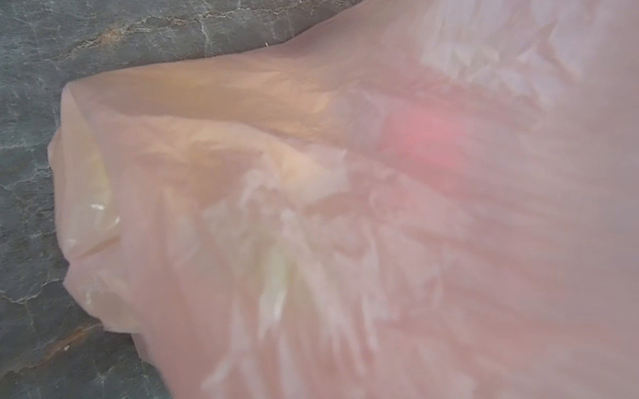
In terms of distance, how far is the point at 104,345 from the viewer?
0.20 meters

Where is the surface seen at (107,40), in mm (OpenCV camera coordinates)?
(-145, -102, 232)

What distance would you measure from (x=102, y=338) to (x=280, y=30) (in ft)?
0.77

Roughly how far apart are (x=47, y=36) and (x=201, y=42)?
0.317 feet

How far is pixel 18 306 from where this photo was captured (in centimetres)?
18.6

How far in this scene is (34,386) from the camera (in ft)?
0.60

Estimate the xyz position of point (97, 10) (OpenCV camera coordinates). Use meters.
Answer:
(-0.154, -0.123, 0.234)

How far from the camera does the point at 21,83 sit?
20.9 cm

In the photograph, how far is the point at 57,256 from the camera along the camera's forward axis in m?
0.20

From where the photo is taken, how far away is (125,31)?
237 mm

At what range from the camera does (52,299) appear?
19.2 centimetres

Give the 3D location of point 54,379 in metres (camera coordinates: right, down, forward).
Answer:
(-0.138, 0.087, 0.185)

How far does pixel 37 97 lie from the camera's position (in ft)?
0.69

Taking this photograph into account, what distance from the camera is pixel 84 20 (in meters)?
0.23
